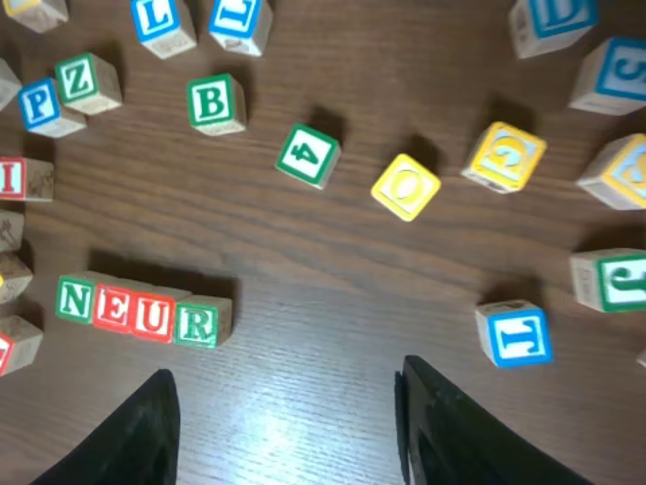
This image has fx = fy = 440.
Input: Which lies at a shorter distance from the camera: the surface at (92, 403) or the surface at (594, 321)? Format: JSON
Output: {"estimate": "surface at (594, 321)"}
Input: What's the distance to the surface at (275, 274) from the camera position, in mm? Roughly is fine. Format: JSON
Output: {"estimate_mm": 302}
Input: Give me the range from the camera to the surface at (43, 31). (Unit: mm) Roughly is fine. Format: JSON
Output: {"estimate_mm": 314}
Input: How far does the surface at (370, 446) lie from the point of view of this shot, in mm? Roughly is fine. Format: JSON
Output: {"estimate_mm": 300}
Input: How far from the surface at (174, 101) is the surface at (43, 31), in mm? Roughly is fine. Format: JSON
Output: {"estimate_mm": 126}
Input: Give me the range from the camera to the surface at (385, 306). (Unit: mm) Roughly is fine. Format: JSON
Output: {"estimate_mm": 294}
